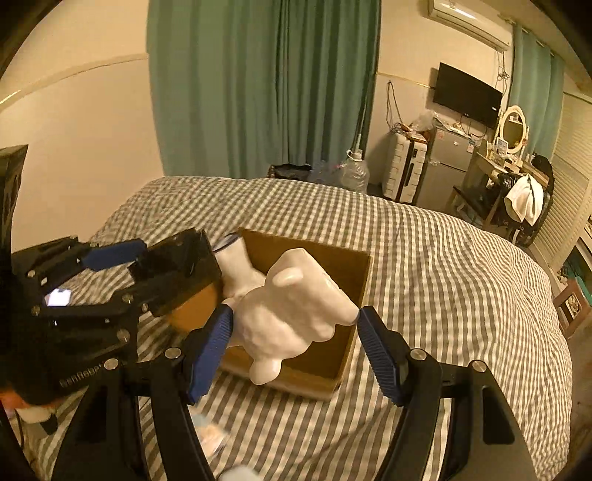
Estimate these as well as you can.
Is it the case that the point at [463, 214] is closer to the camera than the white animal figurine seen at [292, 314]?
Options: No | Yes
No
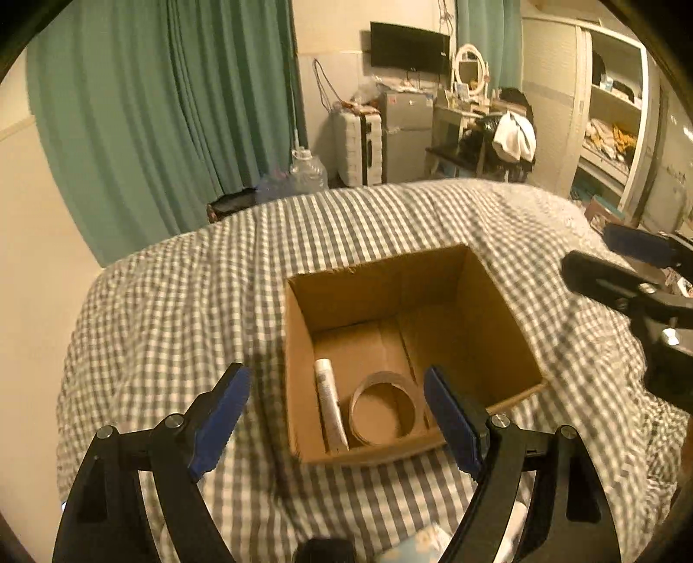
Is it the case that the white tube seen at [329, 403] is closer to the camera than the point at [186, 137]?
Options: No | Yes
Yes
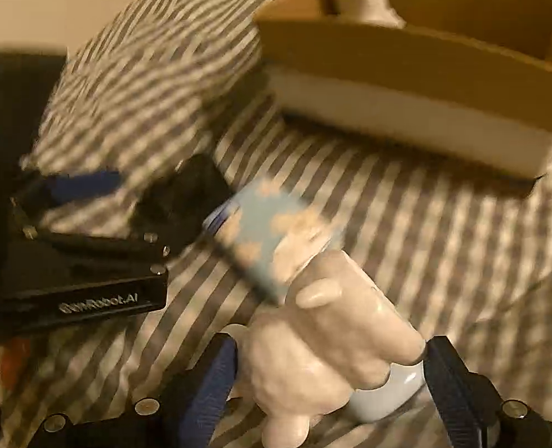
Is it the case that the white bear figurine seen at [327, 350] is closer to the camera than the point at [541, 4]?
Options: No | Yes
Yes
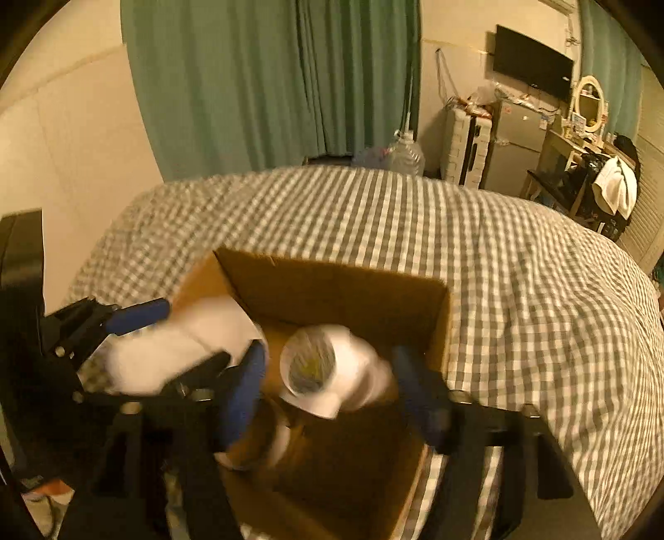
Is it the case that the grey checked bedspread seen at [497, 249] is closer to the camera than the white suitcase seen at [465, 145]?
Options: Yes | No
Yes
